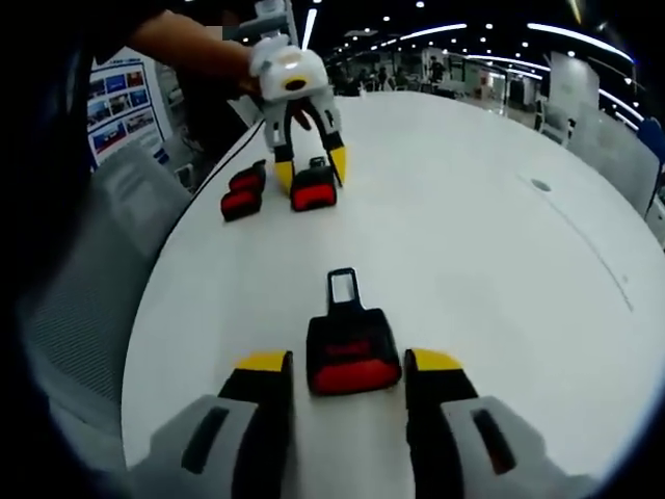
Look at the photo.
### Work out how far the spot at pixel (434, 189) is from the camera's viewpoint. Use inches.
10

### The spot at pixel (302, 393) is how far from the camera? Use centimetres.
12

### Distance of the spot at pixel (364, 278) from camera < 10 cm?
no

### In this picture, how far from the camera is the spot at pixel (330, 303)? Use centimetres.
15

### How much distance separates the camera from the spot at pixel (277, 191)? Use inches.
12

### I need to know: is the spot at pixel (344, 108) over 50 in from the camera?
no

